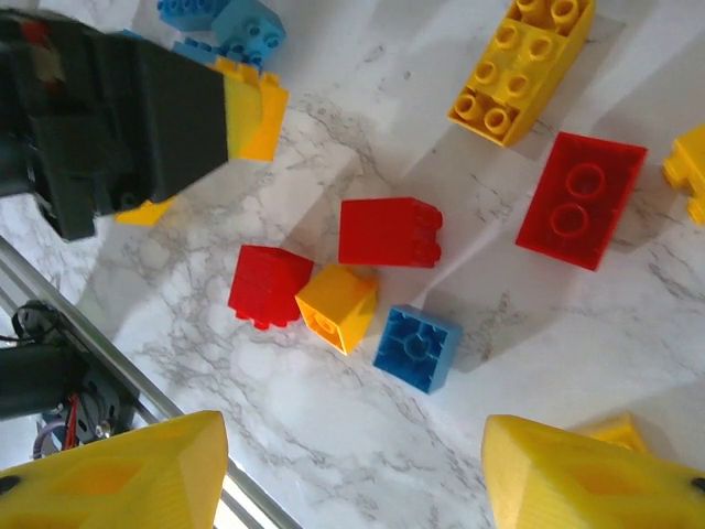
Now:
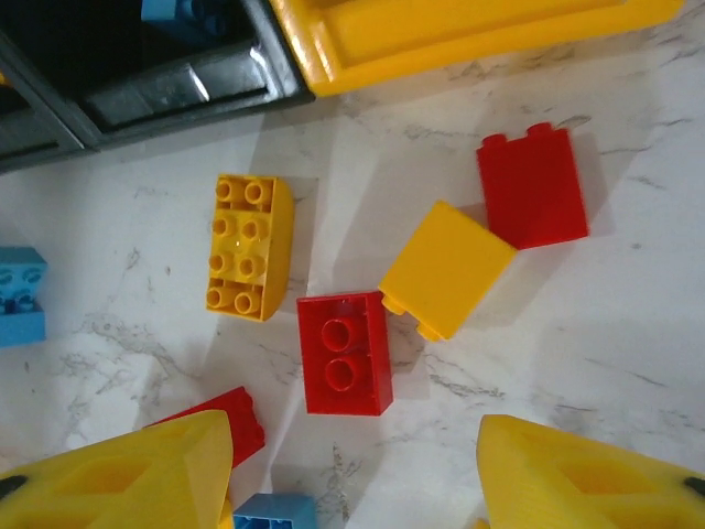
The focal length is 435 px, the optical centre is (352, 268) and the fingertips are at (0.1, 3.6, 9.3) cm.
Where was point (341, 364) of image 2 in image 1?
[575, 211]
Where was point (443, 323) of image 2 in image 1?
out of view
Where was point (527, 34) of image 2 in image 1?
out of view
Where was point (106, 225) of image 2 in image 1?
[359, 13]
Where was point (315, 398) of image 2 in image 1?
[529, 233]
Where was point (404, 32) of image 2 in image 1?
out of view
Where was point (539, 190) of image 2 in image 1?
out of view
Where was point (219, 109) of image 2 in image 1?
out of view
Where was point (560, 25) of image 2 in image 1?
out of view
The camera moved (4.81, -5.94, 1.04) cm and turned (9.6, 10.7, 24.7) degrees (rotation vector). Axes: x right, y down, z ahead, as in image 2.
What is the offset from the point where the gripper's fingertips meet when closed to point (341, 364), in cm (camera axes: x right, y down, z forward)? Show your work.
Match in image 1: (575, 211)
Lens distortion: small
Without the rotation = (575, 211) rotated by (-9.6, -10.7, -24.7) degrees = (454, 220)
Disparity in y = 220 - 364 = -144 px
Pixels from centre = 220 - 268 = -48 px
Depth = (focal length * move down - pixels from centre * move ahead) / disparity = (435 * (-5.94) - (-48) * 1.04) / (-144) = (-2583.9 - (-49.92)) / (-144) = -2533.98 / (-144) = 17.6 cm
Right of the camera = (x - centre x) * depth / focal length = (341 - 352) * 17.6 / 435 = -0.4 cm
Down from the camera = (y - centre y) * depth / focal length = (364 - 268) * 17.6 / 435 = 3.9 cm
From the fingertips = (right, down, depth) - fingertips = (-0.4, 3.9, 17.6) - (0.1, 3.6, 9.3) = (-0.5, 0.3, 8.3) cm
If I closed now, would that point be between the fingertips? no
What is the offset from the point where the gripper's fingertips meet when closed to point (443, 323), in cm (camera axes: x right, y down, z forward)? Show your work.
Match in image 1: out of view, so can't triangulate
Estimated depth: about 14.8 cm
Right of the camera = (x - centre x) * depth / focal length = (443 - 352) * 14.8 / 435 = 3.1 cm
Down from the camera = (y - centre y) * depth / focal length = (323 - 268) * 14.8 / 435 = 1.9 cm
From the fingertips = (right, down, depth) - fingertips = (3.1, 1.9, 14.8) - (0.1, 3.6, 9.3) = (3.0, -1.7, 5.5) cm
If I closed now, would that point be between the fingertips? no
